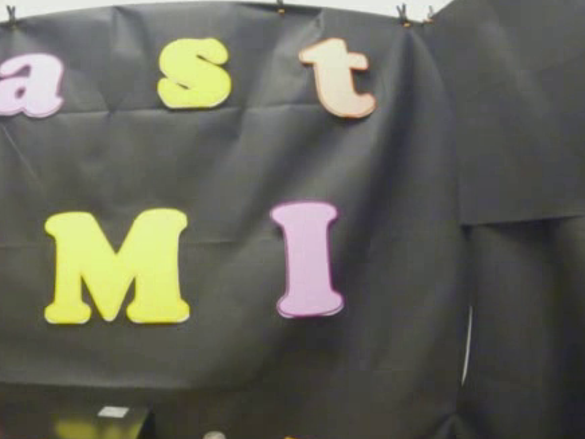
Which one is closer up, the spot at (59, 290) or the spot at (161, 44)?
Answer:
Looks like the spot at (59, 290).
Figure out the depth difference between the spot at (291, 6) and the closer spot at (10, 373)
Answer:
Depth difference is 50.0 cm.
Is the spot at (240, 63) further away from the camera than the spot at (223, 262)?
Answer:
yes
